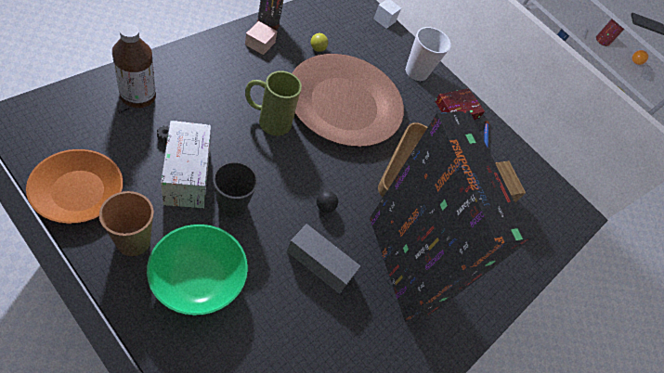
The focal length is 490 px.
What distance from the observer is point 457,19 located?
1.226 m

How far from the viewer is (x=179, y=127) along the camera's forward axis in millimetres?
836

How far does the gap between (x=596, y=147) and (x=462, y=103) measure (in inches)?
12.58

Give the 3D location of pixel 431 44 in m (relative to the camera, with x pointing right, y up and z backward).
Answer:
(0.230, 0.328, -1.136)

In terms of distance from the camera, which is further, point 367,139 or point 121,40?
point 367,139

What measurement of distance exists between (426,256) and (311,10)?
729 millimetres

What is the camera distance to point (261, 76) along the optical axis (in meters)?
1.042

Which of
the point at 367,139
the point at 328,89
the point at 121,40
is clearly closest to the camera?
the point at 121,40

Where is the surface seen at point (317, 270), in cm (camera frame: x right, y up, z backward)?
(-2.5, -14.2, -81.6)

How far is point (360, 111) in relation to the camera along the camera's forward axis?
3.449 feet

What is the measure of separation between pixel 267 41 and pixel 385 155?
0.354 meters

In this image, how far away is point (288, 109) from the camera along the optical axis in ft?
2.985

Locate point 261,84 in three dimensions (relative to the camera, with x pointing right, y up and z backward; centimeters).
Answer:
(-12.9, 18.6, -90.4)

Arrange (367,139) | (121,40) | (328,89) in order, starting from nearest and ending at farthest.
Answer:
1. (121,40)
2. (367,139)
3. (328,89)

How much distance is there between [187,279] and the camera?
77.0 centimetres

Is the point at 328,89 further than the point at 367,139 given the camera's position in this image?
Yes

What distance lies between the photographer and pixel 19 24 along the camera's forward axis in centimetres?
175.4

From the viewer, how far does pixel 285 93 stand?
954mm

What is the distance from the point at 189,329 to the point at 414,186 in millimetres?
405

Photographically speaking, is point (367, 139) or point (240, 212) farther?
point (367, 139)

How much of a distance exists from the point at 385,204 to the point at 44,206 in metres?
0.551

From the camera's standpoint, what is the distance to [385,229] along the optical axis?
2.809 ft

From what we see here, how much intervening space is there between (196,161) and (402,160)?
42.0cm
